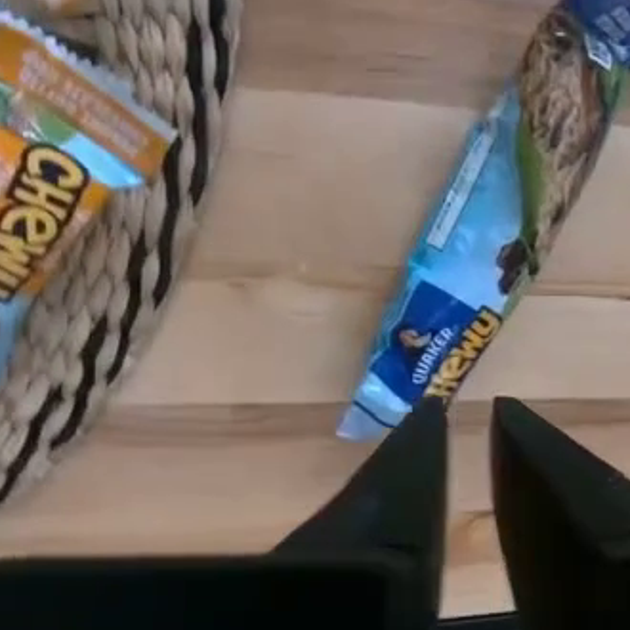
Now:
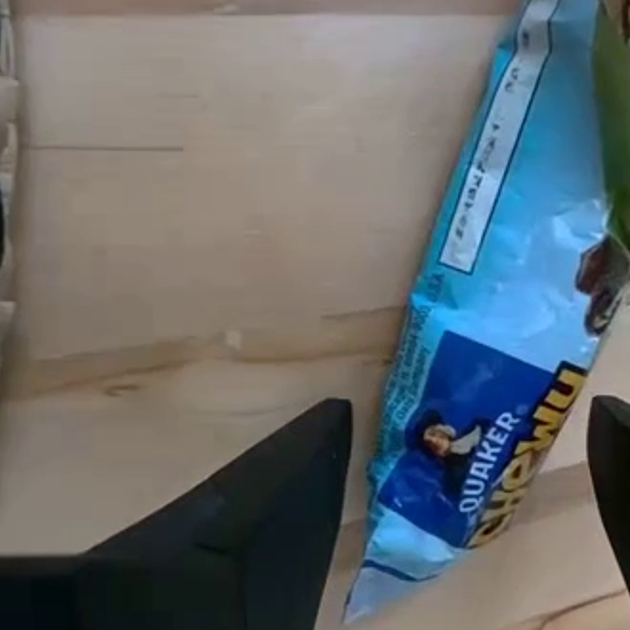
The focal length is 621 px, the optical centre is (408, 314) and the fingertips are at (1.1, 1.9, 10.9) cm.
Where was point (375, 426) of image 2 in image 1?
[374, 334]
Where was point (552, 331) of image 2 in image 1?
[480, 287]
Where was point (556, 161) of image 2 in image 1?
[495, 193]
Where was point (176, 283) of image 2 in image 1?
[278, 230]
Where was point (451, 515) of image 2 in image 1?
[407, 384]
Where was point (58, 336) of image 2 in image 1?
[213, 247]
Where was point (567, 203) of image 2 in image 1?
[500, 218]
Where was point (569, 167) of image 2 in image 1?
[502, 197]
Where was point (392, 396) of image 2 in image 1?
[386, 317]
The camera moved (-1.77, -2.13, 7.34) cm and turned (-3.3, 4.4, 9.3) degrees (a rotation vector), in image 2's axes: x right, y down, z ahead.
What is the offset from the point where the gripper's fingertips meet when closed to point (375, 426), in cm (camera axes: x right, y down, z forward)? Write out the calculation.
In image 1: (374, 334)
Lens distortion: small
Corrected for the turn = (374, 334) rotated by (3.3, -4.4, -9.3) degrees = (327, 308)
Disparity in y = 308 - 426 = -118 px
Pixels from centre = 308 - 314 = -6 px
Depth = (focal length · move down - pixels from centre · move ahead) / disparity = (621 · (-2.13) - (-6) · 7.34) / (-118) = (-1322.73 - (-44.04)) / (-118) = -1278.69 / (-118) = 10.8 cm
Right of the camera = (x - centre x) · depth / focal length = (375 - 408) · 10.8 / 621 = -0.6 cm
Down from the camera = (y - centre y) · depth / focal length = (426 - 314) · 10.8 / 621 = 1.9 cm
From the fingertips = (right, down, depth) - fingertips = (-0.6, 1.9, 10.8) - (1.1, 1.9, 10.9) = (-1.7, 0.0, -0.1) cm
Would closing now pinch that exact spot? yes
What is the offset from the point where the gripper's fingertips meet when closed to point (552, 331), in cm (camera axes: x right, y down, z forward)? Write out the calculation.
In image 1: (480, 287)
Lens distortion: small
Corrected for the turn = (480, 287) rotated by (3.3, -4.4, -9.3) degrees = (424, 244)
Disparity in x = 424 - 552 = -128 px
Pixels from centre = 424 - 408 = 16 px
Depth = (focal length · move right - pixels from centre · move ahead) / disparity = (621 · (-1.77) - 16 · 7.34) / (-128) = (-1099.17 - 117.44) / (-128) = -1216.61 / (-128) = 9.5 cm
Right of the camera = (x - centre x) · depth / focal length = (552 - 408) · 9.5 / 621 = 2.2 cm
Down from the camera = (y - centre y) · depth / focal length = (331 - 314) · 9.5 / 621 = 0.3 cm
From the fingertips = (right, down, depth) - fingertips = (2.2, 0.3, 9.5) - (1.1, 1.9, 10.9) = (1.1, -1.6, -1.4) cm
Would closing now pinch that exact spot? no
